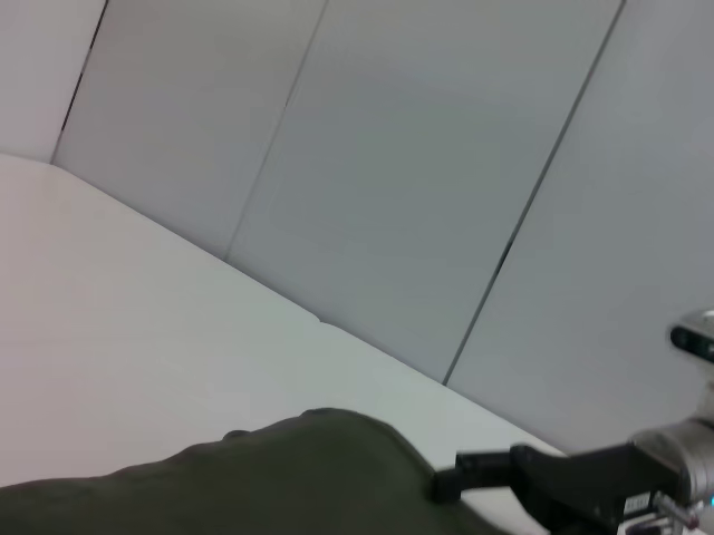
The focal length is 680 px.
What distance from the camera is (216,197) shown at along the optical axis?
100.8 centimetres

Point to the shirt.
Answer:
[247, 473]

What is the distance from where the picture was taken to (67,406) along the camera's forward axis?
43.4 centimetres

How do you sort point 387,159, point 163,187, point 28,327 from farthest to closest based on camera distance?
point 163,187, point 387,159, point 28,327

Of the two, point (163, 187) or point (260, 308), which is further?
point (163, 187)

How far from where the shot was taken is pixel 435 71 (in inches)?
33.80

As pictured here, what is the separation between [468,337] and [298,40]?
0.47m

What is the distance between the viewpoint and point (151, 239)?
94.2 cm

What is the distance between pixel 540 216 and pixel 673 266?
0.15m

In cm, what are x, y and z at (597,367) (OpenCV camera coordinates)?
(28.0, 10.8, 77.3)

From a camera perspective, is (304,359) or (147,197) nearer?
(304,359)

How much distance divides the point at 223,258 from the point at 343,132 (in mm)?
259

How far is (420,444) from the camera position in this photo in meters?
0.62

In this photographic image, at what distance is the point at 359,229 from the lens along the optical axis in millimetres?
905

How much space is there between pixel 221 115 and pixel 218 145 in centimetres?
4.4

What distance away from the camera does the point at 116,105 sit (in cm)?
108.0

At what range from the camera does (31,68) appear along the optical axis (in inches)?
40.52

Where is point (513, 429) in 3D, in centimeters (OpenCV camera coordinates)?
(19.0, 18.3, 79.0)
